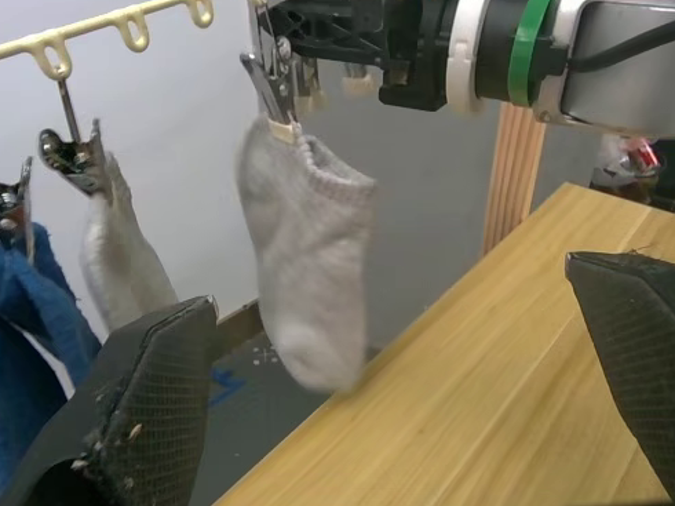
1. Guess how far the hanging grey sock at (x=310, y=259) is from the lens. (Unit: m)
0.307 meters.
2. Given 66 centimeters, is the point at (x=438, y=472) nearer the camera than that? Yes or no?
Yes.
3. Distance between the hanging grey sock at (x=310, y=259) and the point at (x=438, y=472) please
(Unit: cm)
14.6 centimeters.
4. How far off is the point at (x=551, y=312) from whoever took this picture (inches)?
16.9 inches.
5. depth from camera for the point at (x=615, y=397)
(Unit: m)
0.092 meters.
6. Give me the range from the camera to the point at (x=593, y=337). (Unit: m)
0.100 meters.
